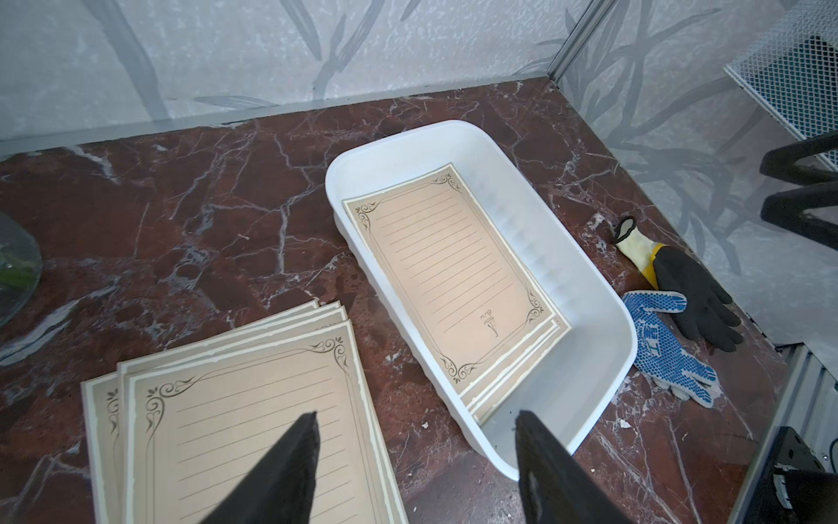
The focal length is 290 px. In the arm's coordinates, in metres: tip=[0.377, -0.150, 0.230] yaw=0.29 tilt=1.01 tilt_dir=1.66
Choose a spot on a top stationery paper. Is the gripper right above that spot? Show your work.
Top stationery paper: at (475, 302)
Going straight down, the gripper lands at: (348, 433)
Error right in the image ~ 0.142 m
Error up in the image ~ 0.135 m
Image right, in the arm's axes = (cos(yaw), sin(yaw)) = (cos(0.29), sin(0.29)) = (0.958, 0.286)
Image up, in the arm's axes = (-sin(yaw), cos(yaw)) = (-0.286, 0.958)
Move = error right * image right + error up * image up = 0.142 * (0.958, 0.286) + 0.135 * (-0.286, 0.958) = (0.097, 0.170) m
Goal = tip + move = (0.377, -0.150) + (0.097, 0.170) = (0.474, 0.020) m
Distance to move = sqrt(0.097**2 + 0.170**2) = 0.196 m
Lined up (within 0.02 m)? 0.196 >= 0.02, so no
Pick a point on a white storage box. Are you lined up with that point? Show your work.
White storage box: at (568, 388)
Going straight down, the gripper lands at: (348, 433)
Error right in the image ~ 0.242 m
Error up in the image ~ 0.042 m
Image right, in the arm's axes = (cos(yaw), sin(yaw)) = (cos(0.29), sin(0.29)) = (0.958, 0.286)
Image up, in the arm's axes = (-sin(yaw), cos(yaw)) = (-0.286, 0.958)
Move = error right * image right + error up * image up = 0.242 * (0.958, 0.286) + 0.042 * (-0.286, 0.958) = (0.220, 0.109) m
Goal = tip + move = (0.377, -0.150) + (0.220, 0.109) = (0.597, -0.041) m
Distance to move = sqrt(0.220**2 + 0.109**2) = 0.246 m
Lined up (within 0.02 m)? 0.246 >= 0.02, so no
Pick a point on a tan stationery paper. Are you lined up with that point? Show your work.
Tan stationery paper: at (213, 408)
Going straight down, the gripper lands at: (348, 433)
Error right in the image ~ -0.117 m
Error up in the image ~ 0.017 m
Image right, in the arm's axes = (cos(yaw), sin(yaw)) = (cos(0.29), sin(0.29)) = (0.958, 0.286)
Image up, in the arm's axes = (-sin(yaw), cos(yaw)) = (-0.286, 0.958)
Move = error right * image right + error up * image up = -0.117 * (0.958, 0.286) + 0.017 * (-0.286, 0.958) = (-0.117, -0.017) m
Goal = tip + move = (0.377, -0.150) + (-0.117, -0.017) = (0.260, -0.167) m
Distance to move = sqrt((-0.117)**2 + (-0.017)**2) = 0.118 m
Lined up (within 0.02 m)? 0.118 >= 0.02, so no
